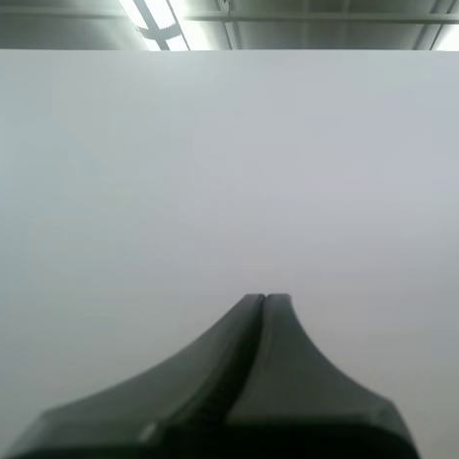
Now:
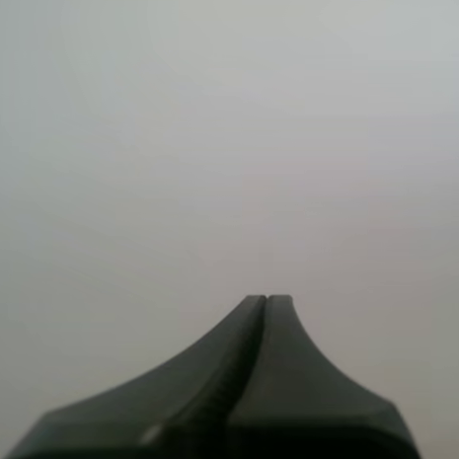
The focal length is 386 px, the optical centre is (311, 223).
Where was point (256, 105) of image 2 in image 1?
[275, 186]
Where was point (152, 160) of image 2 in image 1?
[206, 219]
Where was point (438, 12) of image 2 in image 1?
[384, 136]
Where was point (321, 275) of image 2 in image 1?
[317, 303]
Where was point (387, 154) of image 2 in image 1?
[359, 217]
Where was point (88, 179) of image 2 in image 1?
[162, 231]
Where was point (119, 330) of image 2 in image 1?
[162, 347]
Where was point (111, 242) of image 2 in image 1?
[169, 275]
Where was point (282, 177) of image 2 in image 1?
[290, 231]
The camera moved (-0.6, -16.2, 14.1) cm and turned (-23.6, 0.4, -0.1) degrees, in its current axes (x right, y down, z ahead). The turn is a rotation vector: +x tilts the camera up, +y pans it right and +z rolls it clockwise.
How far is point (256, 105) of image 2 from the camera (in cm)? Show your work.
In image 1: (275, 186)
Lens distortion: small
With the camera's turn undone = (275, 186) rotated by (23.6, -0.4, 0.1) degrees = (267, 8)
Shift in y = 8 - 105 = -97 px
Pixels from centre = 8 - 223 = -215 px
Depth = (focal length * move down - pixels from centre * move ahead) / shift = (386 * (-16.2) - (-215) * 14.1) / (-97) = (-6253.2 - (-3031.5)) / (-97) = -3221.7 / (-97) = 33.2 cm
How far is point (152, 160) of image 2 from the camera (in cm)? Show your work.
In image 1: (206, 219)
Lens distortion: small
With the camera's turn undone = (206, 219) rotated by (23.6, -0.4, 0.1) degrees = (193, 49)
Shift in y = 49 - 160 = -111 px
Pixels from centre = 49 - 223 = -174 px
Depth = (focal length * move down - pixels from centre * move ahead) / shift = (386 * (-16.2) - (-174) * 14.1) / (-111) = (-6253.2 - (-2453.4)) / (-111) = -3799.8 / (-111) = 34.2 cm
